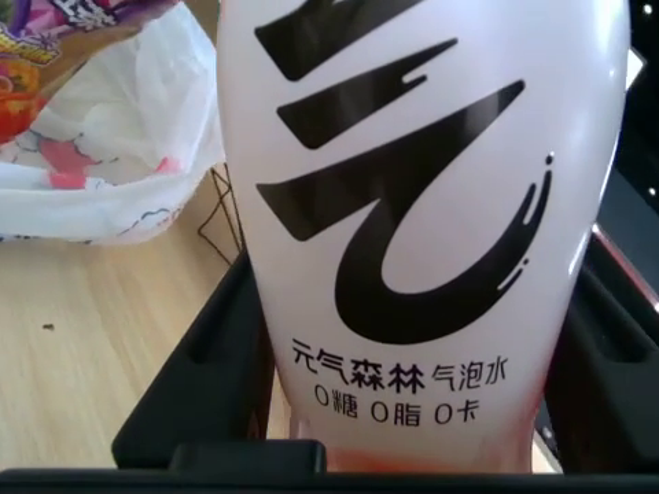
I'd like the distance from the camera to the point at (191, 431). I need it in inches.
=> I'd say 2.7 in.
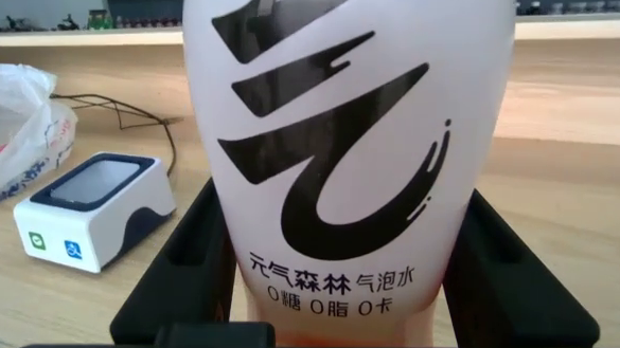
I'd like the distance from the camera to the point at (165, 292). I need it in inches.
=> I'd say 2.8 in.
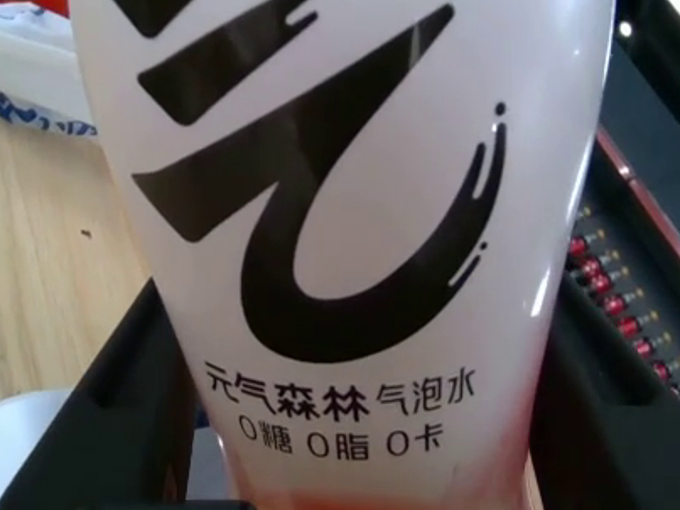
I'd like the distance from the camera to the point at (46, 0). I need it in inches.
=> I'd say 10.9 in.
